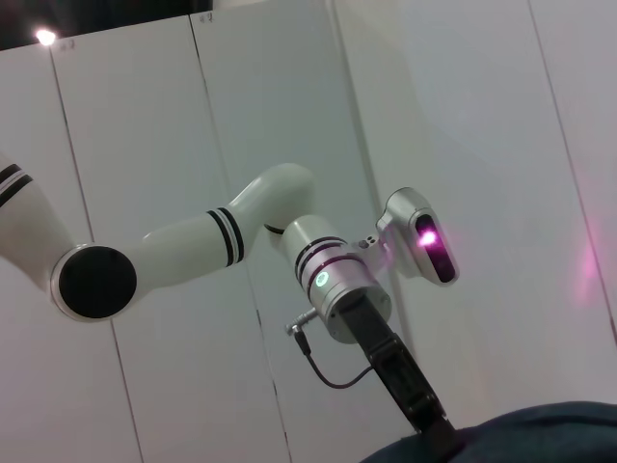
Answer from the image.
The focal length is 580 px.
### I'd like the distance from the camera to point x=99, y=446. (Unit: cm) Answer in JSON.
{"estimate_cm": 146.7}

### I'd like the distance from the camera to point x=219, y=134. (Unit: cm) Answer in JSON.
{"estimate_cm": 153.6}

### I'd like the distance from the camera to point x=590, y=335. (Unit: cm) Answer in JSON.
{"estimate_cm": 80.0}

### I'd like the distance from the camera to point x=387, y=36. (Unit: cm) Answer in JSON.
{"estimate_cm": 122.5}

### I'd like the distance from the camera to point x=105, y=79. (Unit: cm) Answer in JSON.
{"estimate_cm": 153.6}

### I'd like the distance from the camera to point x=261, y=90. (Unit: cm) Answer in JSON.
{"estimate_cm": 154.4}

